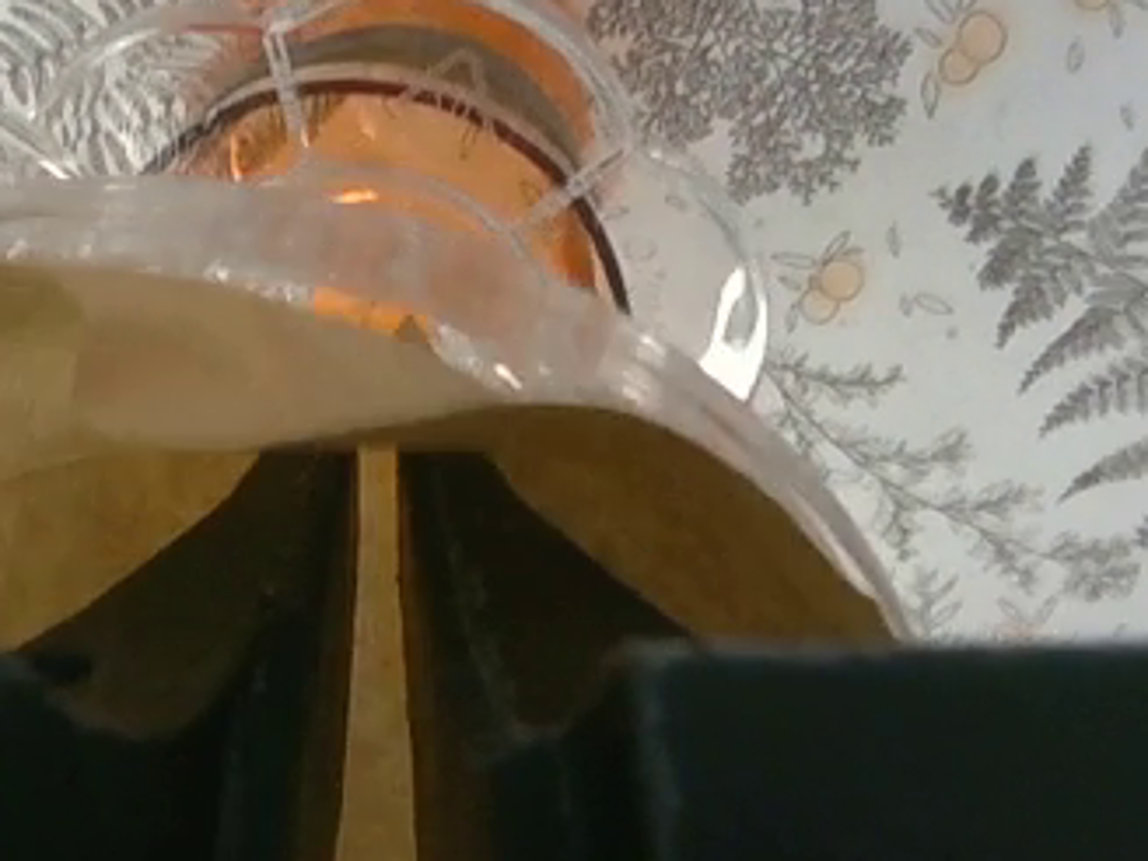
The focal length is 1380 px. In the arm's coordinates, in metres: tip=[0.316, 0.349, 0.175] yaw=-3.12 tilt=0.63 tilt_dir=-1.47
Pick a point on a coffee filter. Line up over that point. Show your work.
Coffee filter: at (127, 460)
Going straight down, the gripper lands at: (420, 160)
Offset right in the image ≈ -0.016 m
Offset up in the image ≈ 0.012 m (measured parallel to the ground, though from here the point appears below the landing spot)
Image right, in the arm's axes = (cos(yaw), sin(yaw)) = (cos(-3.12), sin(-3.12)) = (-1.000, -0.022)
Image up, in the arm's axes = (-sin(yaw), cos(yaw)) = (0.022, -1.000)
Move = offset right × image right + offset up × image up = -0.016 × (-1.000, -0.022) + 0.012 × (0.022, -1.000) = (0.016, -0.012) m
New position = tip + move = (0.316, 0.349) + (0.016, -0.012) = (0.332, 0.337) m
Distance to move = √(0.016² + (-0.012)²) = 0.02000 m
Lined up before the move (within 0.02 m)? 0.02000 ≥ 0.02, so no
